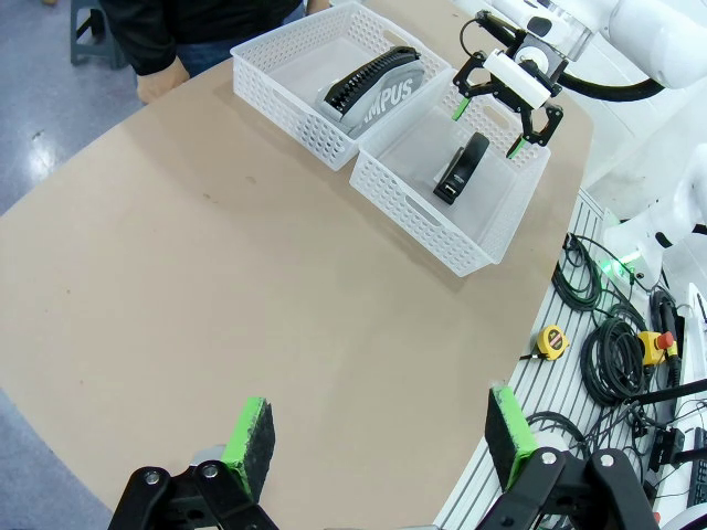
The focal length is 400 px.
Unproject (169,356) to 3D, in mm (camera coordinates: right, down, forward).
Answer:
(-180, 85, 359)

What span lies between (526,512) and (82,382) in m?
0.392

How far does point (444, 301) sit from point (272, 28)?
0.575 meters

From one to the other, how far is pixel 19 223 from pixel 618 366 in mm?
1072

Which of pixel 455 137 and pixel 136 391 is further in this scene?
pixel 455 137

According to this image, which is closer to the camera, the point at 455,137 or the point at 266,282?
the point at 266,282

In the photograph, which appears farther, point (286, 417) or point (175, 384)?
point (286, 417)

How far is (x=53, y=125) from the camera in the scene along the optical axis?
1.289 meters

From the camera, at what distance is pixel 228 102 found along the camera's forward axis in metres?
0.498

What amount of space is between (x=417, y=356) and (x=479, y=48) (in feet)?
2.394

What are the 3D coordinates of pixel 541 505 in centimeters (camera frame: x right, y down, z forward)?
(4.5, 5.6, 7.6)

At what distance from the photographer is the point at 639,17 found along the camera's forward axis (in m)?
0.283

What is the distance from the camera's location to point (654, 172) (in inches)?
58.52

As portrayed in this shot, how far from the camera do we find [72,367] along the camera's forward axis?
31.8 cm

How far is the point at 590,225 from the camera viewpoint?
0.883m

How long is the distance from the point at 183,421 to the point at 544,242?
0.565m

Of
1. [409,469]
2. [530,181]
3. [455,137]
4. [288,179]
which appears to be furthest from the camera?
[455,137]

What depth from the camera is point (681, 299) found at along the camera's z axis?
0.913 m

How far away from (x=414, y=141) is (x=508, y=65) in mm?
224

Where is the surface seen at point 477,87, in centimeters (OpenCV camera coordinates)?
(16.1, -23.5, 46.3)

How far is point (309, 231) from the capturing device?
0.462m

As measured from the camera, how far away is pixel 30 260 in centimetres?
33.6

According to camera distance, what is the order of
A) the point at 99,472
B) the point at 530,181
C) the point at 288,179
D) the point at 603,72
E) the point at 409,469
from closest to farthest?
the point at 99,472 < the point at 409,469 < the point at 288,179 < the point at 530,181 < the point at 603,72
